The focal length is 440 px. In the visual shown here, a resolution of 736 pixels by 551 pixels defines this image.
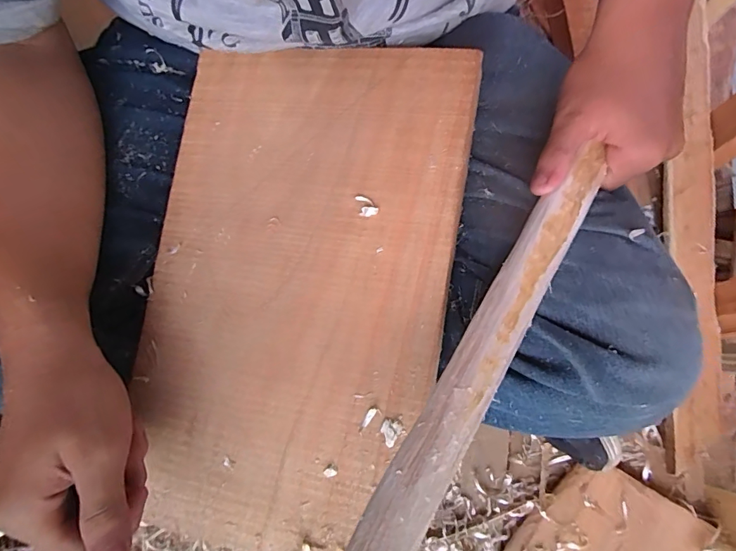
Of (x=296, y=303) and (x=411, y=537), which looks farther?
(x=296, y=303)

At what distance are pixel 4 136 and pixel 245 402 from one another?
21.6cm

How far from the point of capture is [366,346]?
26.3 cm

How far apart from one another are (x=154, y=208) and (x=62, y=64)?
11.0 centimetres

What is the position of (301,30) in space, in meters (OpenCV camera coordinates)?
(-0.039, -0.145, 0.265)

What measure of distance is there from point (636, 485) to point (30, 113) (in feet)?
1.87

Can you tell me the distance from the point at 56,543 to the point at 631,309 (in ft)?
1.03

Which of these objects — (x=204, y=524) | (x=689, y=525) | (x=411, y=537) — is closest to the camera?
(x=411, y=537)

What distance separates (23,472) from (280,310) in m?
0.15

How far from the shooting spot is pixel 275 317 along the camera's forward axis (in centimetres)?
27.9

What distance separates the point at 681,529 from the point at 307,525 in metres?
0.36

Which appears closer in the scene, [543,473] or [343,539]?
[343,539]

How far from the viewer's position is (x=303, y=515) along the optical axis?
0.841 feet

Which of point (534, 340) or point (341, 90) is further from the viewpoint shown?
point (341, 90)

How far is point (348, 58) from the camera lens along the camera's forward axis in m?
0.30

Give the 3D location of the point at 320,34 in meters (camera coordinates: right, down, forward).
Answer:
(-0.029, -0.143, 0.265)

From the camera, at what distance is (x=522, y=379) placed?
0.25 m

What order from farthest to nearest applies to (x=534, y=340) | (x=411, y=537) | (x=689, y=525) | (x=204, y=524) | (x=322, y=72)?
(x=689, y=525)
(x=322, y=72)
(x=204, y=524)
(x=534, y=340)
(x=411, y=537)

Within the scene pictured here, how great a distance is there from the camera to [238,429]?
0.27 metres

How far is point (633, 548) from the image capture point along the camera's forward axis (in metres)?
0.39

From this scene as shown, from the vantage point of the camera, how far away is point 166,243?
0.31 metres

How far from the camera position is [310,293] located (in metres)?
0.28

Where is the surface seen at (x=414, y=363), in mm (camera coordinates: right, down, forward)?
(27, 51, 256)
